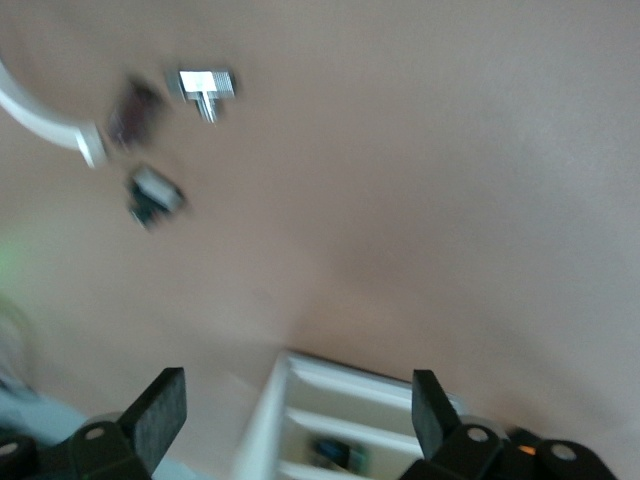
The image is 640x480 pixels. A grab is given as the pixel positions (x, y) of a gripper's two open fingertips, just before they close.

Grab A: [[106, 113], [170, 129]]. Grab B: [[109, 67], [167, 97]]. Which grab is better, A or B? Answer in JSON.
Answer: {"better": "A", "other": "slips"}

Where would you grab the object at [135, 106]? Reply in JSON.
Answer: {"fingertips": [[114, 104], [163, 135]]}

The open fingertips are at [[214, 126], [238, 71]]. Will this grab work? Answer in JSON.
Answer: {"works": true}

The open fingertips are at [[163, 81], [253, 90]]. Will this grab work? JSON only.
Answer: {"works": true}

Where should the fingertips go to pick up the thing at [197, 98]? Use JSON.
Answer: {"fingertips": [[194, 112], [237, 73]]}

